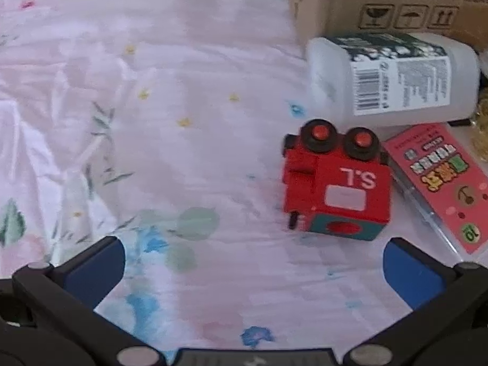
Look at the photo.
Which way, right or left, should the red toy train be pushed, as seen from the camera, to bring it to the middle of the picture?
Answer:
Left.
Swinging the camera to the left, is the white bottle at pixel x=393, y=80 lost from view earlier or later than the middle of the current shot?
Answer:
Earlier.
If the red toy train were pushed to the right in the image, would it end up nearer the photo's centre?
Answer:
No.
